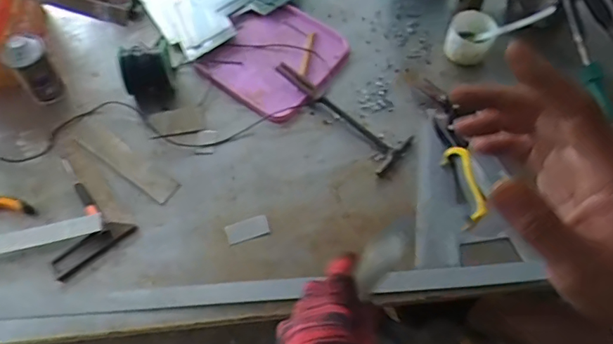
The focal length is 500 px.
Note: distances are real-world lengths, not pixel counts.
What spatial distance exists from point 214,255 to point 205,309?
68mm

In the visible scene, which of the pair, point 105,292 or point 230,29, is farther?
point 230,29

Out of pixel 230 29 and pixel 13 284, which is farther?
pixel 230 29

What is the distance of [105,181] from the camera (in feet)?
2.219

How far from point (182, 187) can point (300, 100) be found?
0.209 m

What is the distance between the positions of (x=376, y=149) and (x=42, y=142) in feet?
1.539

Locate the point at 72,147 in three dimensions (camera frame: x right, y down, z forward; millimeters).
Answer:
(-324, -34, 699)

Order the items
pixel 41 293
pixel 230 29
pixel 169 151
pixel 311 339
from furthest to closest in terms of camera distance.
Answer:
pixel 230 29, pixel 169 151, pixel 41 293, pixel 311 339

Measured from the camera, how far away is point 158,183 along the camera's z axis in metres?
0.680

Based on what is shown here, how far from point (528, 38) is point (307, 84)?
376mm

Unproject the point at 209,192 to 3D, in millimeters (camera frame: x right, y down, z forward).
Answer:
(-130, 27, 675)

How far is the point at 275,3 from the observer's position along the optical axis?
79.9 centimetres

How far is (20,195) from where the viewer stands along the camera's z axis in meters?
0.670

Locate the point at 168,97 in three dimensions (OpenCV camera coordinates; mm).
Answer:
(-202, -108, 737)

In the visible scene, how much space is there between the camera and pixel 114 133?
2.379ft

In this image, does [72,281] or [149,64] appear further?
[149,64]

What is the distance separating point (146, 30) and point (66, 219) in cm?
32.7

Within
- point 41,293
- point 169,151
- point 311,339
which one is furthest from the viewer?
point 169,151

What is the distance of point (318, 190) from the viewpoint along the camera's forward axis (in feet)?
2.247

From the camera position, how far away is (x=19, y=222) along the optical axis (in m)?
0.650

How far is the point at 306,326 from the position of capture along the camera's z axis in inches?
17.08

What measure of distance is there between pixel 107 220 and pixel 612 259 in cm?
56.6

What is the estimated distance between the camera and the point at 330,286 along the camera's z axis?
0.457 m
